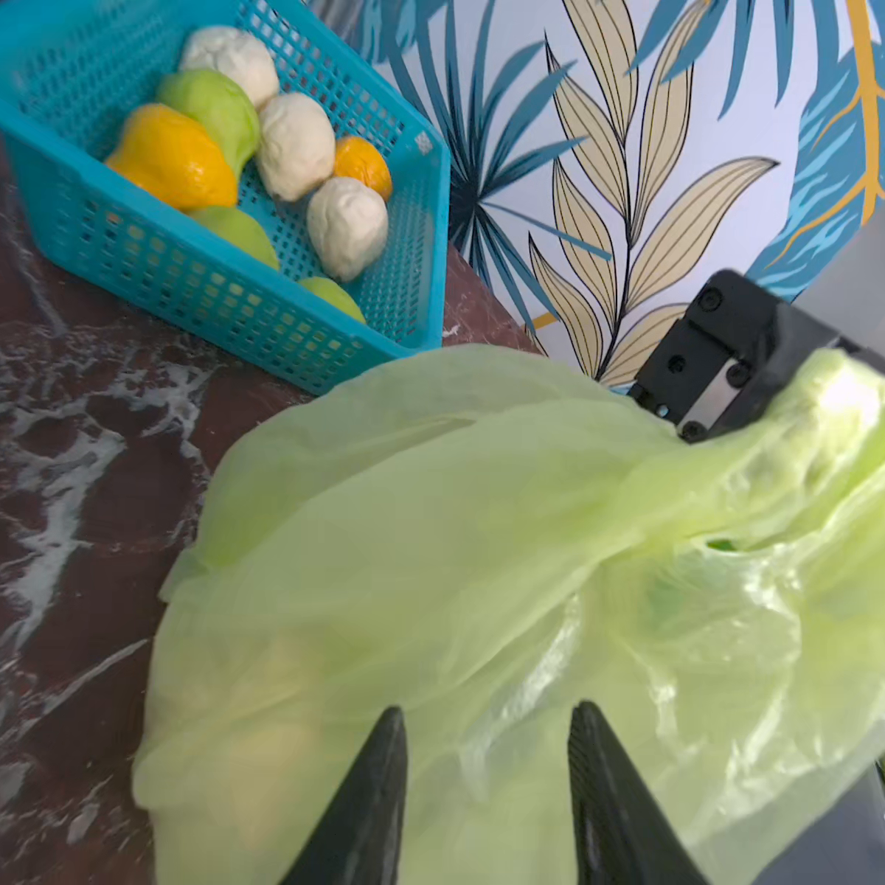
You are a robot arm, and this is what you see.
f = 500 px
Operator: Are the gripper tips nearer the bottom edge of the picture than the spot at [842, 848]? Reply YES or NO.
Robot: NO.
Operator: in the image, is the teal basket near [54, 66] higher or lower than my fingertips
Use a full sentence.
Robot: The teal basket near [54, 66] is higher in the image.
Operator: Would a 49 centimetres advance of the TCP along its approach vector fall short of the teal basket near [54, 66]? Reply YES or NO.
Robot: NO
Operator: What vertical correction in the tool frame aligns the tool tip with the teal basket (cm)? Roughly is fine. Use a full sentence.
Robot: The up/down move of the end effector in its own frame that lines it up with the teal basket is 14 centimetres up.
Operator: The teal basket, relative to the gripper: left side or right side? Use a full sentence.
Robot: To grasp the teal basket, the jaws have to slide left.
